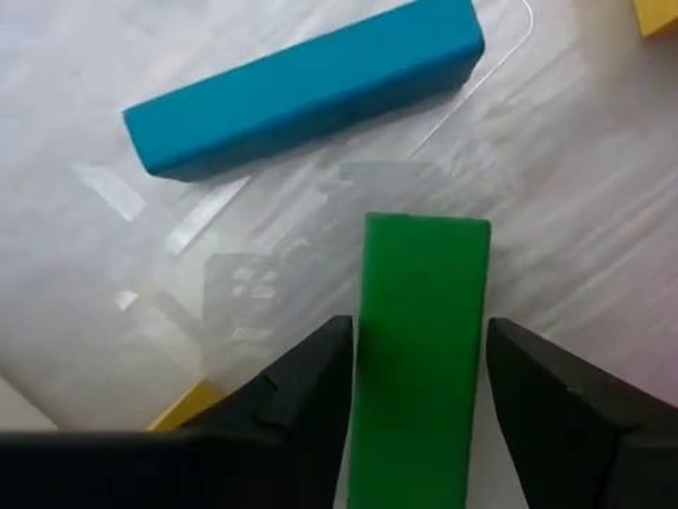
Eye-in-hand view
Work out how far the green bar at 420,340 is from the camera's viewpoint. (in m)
0.092 m.

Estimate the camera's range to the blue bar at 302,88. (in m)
Maybe 0.089 m.

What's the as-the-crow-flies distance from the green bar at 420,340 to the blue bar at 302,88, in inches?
I get 2.1 in.

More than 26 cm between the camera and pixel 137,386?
nope

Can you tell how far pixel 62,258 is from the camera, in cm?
Roughly 12.3 cm from the viewpoint.

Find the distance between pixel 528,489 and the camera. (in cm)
Estimated at 8.6 cm.

